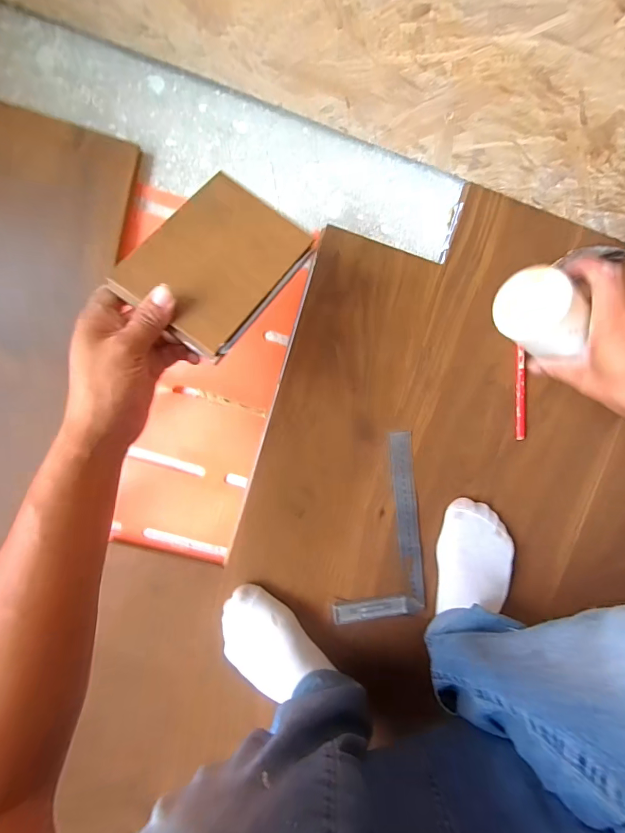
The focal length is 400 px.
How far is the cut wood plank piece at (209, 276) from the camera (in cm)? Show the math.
Endpoints: (281, 213), (174, 336)
Physical size ≈ 14.3 cm
Size in pixels = √((281 − 174)² + (336 − 213)²) = 163 px
Distance from the camera = focal length × physical size / size in pixels = 400 × 14.3 / 163 = 35.1 cm
